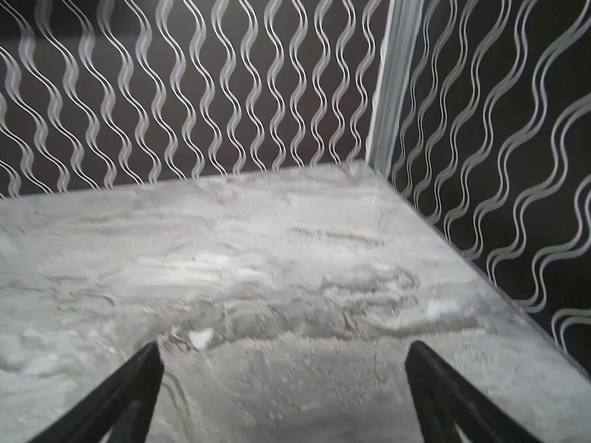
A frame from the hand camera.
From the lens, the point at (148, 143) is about 0.446 m away.
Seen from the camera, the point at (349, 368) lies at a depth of 0.205 m.
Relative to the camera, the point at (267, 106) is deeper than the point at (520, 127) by 0.184 m.
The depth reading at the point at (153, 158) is 0.461 m.
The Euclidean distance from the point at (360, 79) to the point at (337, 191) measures 0.210 m.
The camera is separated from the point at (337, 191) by 0.423 m.
